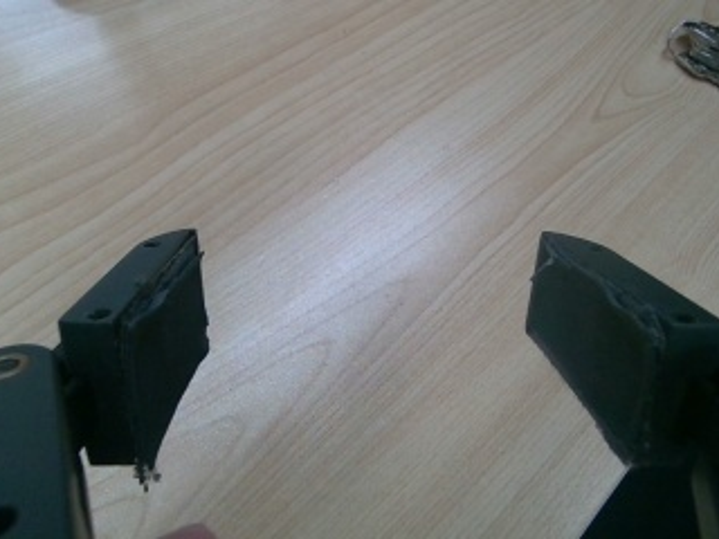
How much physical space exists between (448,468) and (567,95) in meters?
0.196

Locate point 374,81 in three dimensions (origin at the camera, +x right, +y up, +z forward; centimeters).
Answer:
(0.7, 9.3, 24.2)

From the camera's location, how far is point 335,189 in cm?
20.9

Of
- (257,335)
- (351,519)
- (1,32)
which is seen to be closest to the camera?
(351,519)

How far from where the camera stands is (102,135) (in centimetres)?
20.7

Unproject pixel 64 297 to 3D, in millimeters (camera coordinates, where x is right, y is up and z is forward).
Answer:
(-108, -10, 172)

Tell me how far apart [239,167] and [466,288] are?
0.108m

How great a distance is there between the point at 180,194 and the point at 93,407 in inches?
5.58

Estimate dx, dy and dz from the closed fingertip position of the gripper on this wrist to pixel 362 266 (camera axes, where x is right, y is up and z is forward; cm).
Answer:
(0.1, -0.3, 8.6)

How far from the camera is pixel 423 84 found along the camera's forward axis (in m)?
0.245

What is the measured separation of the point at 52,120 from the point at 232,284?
0.379 feet

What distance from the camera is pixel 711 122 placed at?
0.257m

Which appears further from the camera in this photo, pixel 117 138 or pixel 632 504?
pixel 117 138

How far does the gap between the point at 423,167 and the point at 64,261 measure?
0.500 ft

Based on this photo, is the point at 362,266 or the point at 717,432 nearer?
the point at 717,432

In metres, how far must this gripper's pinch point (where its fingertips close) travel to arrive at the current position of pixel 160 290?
0.043

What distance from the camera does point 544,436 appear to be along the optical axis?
17.2 cm

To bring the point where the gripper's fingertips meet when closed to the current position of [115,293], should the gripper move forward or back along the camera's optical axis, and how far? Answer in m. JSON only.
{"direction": "back", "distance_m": 0.032}

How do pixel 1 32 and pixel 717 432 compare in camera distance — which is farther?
pixel 1 32

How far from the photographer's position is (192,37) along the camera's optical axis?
242 mm

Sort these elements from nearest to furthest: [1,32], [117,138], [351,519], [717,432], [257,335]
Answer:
[717,432] < [351,519] < [257,335] < [117,138] < [1,32]

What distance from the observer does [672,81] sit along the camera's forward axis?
0.883 feet

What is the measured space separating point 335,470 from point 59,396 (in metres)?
0.112

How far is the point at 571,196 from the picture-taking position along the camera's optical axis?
223 mm

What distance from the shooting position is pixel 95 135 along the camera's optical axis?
0.207m

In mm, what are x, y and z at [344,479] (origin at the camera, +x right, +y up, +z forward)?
(-5, -68, 157)

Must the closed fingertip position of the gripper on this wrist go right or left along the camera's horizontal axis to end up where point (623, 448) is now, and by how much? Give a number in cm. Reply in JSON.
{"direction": "right", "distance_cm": 4.3}
